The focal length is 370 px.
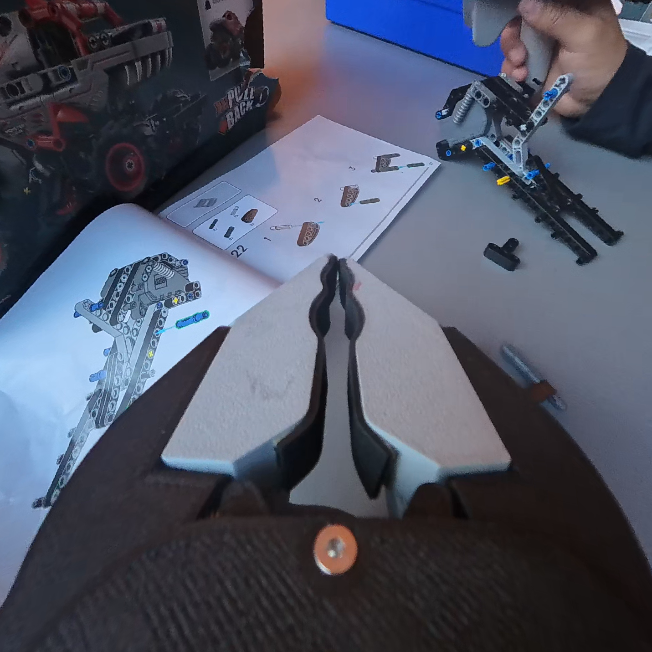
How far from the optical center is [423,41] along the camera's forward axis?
1.370 ft

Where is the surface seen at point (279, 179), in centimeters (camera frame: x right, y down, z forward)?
(-3.5, -11.4, 27.5)

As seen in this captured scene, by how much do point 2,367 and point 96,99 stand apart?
138mm

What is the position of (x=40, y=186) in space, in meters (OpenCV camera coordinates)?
(-0.138, -0.069, 0.177)

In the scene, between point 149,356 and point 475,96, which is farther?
point 475,96

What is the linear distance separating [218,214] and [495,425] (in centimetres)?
22.5

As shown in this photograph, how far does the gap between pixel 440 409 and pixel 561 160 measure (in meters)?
0.356

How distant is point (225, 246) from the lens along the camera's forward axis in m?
0.229

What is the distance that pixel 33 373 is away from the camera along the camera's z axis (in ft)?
0.581

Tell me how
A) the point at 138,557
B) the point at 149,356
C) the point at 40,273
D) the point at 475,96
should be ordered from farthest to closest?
the point at 475,96
the point at 40,273
the point at 149,356
the point at 138,557

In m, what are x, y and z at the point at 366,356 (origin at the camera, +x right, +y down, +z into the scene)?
(0.010, 0.007, 0.087)

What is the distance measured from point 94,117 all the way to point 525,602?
0.242m

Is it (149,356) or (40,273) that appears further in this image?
(40,273)

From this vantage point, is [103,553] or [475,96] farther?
[475,96]

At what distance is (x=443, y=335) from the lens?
0.093 meters

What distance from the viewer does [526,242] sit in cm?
25.5

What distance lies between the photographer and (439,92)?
14.84 inches

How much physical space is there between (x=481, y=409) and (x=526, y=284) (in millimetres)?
192

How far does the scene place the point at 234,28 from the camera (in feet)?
0.764

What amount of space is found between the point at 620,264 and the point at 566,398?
0.129 metres

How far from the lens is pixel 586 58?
280 millimetres

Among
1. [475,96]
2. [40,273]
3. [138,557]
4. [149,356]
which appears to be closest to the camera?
[138,557]

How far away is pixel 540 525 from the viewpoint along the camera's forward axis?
0.190ft
